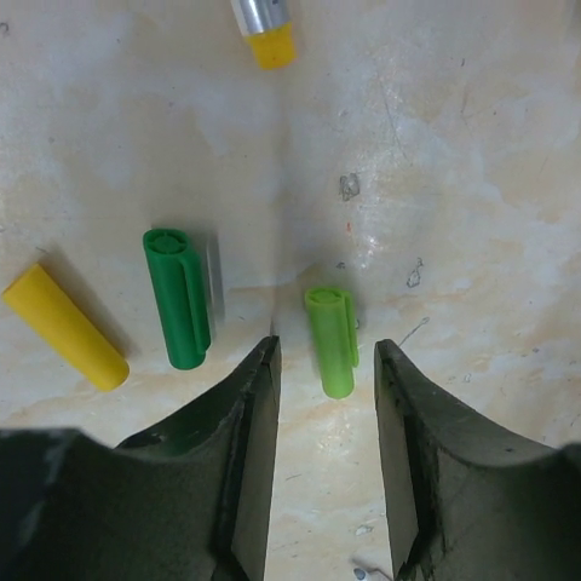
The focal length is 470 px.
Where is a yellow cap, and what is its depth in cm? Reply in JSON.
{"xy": [34, 295], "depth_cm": 11.8}
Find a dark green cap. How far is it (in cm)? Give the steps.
Location: (173, 260)
Edges: (157, 302), (204, 291)
Size in pixels = √((204 - 157)² + (302 - 291)²) = 48 px
Physical size ≈ 1.3 cm
Distance from the camera = focal length · physical size / size in pixels = 470 · 1.3 / 48 = 12.7 cm
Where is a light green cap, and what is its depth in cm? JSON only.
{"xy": [329, 305], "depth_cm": 13.8}
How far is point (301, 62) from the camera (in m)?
0.11
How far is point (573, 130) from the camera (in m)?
0.13
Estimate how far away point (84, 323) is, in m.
0.13
